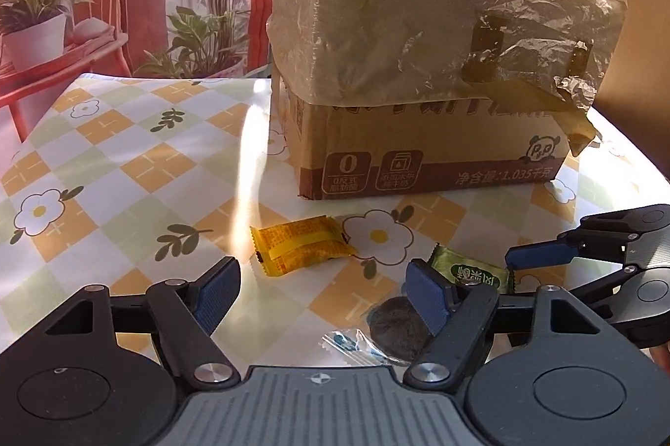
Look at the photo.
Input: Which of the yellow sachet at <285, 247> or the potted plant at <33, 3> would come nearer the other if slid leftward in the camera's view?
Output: The yellow sachet
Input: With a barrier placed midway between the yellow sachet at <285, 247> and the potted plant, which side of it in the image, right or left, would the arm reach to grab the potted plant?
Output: Left
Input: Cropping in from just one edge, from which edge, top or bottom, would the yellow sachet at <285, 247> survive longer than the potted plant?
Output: Top
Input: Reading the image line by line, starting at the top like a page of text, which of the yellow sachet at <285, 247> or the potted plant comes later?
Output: The yellow sachet
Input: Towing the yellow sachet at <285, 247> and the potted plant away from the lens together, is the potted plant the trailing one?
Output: No
